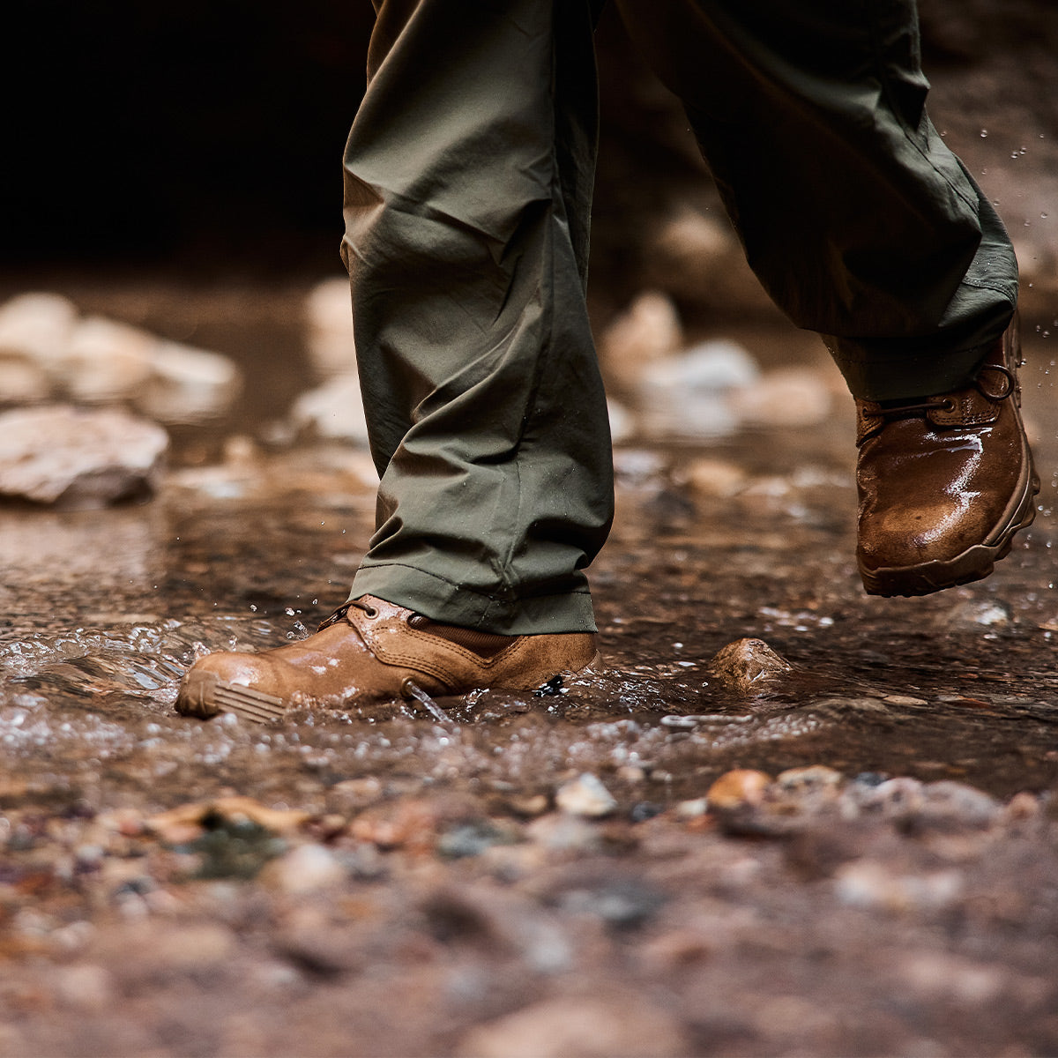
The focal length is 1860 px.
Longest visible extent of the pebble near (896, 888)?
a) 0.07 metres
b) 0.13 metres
a)

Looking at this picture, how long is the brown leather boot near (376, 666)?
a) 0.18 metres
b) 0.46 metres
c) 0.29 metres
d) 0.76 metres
c)

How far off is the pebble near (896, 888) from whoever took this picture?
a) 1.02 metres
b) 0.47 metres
a)

